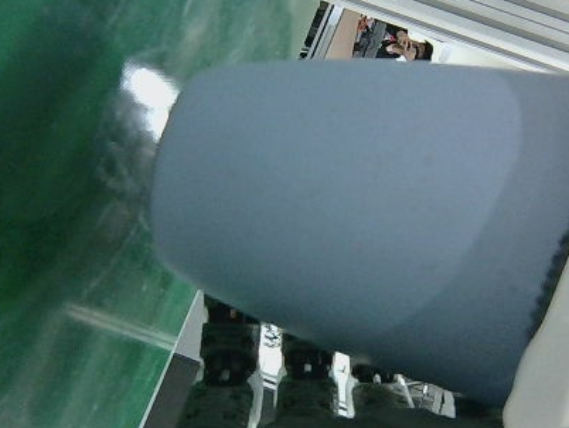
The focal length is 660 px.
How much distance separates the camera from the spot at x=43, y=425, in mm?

About 173mm

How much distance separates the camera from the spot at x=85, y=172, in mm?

About 146mm

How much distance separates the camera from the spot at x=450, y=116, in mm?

About 112mm

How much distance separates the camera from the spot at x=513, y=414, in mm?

About 82mm

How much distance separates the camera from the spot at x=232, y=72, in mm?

About 137mm

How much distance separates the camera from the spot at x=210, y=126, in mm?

About 132mm

